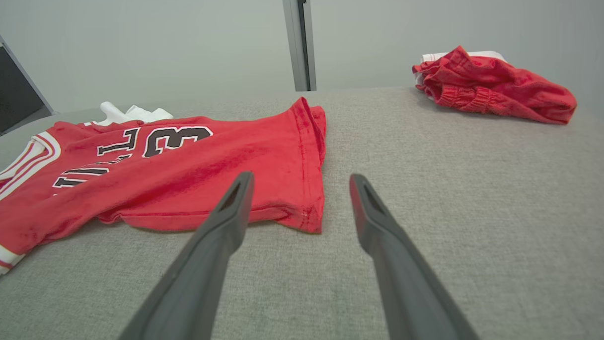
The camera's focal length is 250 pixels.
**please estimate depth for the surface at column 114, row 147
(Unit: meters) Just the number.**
0.286

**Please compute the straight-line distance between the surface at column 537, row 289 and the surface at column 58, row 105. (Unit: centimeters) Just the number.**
139.4

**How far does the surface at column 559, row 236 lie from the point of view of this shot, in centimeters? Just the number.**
16.0

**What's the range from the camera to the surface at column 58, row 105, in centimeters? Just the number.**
92.5

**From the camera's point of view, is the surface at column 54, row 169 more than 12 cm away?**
yes

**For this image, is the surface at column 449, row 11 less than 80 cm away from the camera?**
yes

